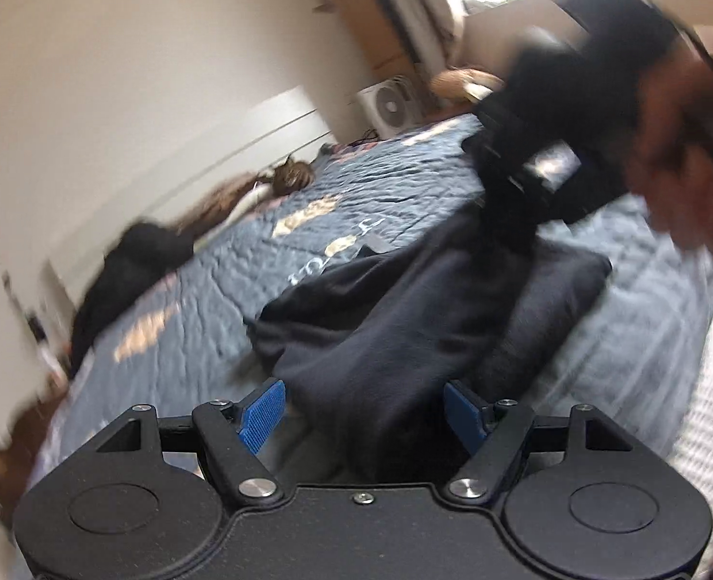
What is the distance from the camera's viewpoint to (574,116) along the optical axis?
0.359ft

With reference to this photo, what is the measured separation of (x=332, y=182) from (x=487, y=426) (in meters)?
1.132

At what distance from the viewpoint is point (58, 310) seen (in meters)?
1.424

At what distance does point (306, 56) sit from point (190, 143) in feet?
2.923

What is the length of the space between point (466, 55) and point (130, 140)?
1.774 meters

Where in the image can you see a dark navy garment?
(402, 317)

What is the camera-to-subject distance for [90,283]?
1.436 m

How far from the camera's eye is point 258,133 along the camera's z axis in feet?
5.770

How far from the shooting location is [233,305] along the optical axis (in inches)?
23.35

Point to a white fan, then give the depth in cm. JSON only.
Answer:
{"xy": [388, 108], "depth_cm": 184.7}

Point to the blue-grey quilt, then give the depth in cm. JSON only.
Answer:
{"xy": [201, 327], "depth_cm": 58.2}

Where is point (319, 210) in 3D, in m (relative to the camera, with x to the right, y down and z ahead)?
(-0.095, -0.204, 0.910)

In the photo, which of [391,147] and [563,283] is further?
[391,147]

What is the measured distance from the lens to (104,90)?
131.4 centimetres

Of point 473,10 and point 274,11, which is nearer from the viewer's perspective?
point 473,10

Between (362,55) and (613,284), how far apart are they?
2347 mm

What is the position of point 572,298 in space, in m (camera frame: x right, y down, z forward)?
(0.136, 0.005, 0.197)

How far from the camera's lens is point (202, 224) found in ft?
4.613

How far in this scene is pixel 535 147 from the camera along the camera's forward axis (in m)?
0.137

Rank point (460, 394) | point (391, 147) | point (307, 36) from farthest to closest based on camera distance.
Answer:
point (307, 36) > point (391, 147) > point (460, 394)
